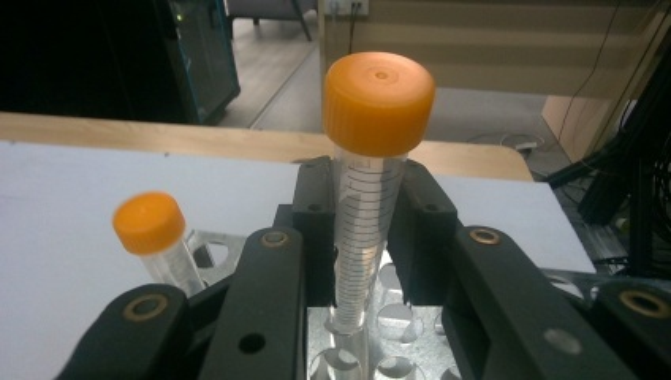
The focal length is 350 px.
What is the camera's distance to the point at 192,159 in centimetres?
37.4

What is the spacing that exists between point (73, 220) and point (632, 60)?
1.646 m

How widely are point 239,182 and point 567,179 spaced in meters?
1.319

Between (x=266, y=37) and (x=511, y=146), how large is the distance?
2.583 m

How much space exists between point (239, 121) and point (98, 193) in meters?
1.668

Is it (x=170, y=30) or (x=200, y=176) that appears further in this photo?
(x=170, y=30)

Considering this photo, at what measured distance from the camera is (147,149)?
1.412 ft

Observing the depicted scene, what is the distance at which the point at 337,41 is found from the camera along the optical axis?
1.382m

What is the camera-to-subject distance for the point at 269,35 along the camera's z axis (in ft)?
11.029

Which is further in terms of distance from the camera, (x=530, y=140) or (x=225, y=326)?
(x=530, y=140)

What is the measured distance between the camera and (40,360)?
20.5 centimetres

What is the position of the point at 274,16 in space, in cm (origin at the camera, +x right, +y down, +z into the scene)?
(-52.6, -150.1, 297.1)

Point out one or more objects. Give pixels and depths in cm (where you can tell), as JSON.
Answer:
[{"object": "orange cap", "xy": [379, 100], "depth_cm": 6.2}, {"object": "metal rack", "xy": [396, 333]}]

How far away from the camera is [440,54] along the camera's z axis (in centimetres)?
133.7

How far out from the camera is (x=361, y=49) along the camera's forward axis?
1381mm

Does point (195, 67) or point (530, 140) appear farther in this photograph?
point (530, 140)

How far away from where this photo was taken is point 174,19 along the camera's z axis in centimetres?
132.4

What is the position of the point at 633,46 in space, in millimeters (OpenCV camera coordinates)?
(1035, -496, 1186)
